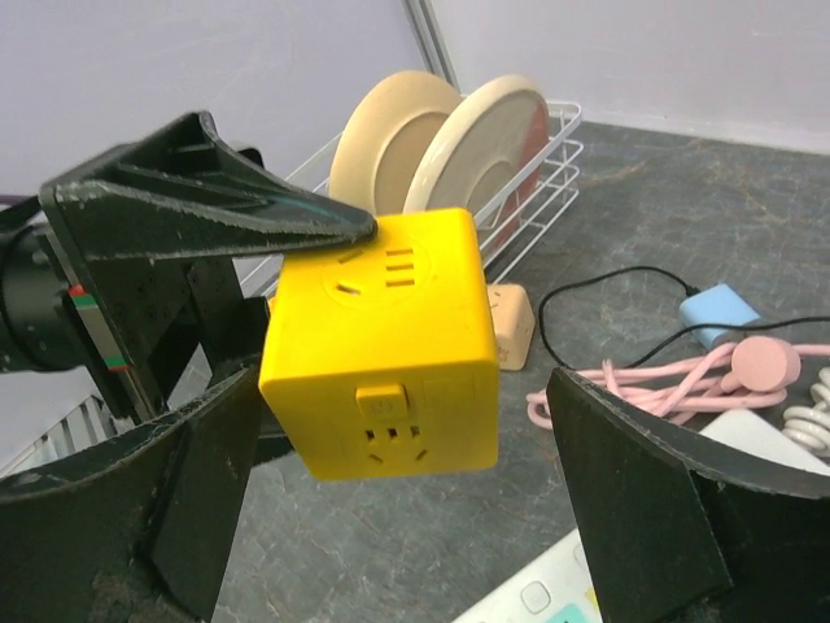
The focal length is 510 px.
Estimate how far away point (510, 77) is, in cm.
40.7
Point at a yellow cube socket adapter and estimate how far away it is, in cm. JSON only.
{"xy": [379, 375], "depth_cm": 12.0}
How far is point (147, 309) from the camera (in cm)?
16.7
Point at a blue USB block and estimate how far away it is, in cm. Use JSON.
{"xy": [719, 304], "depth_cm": 39.4}
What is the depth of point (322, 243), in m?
0.140
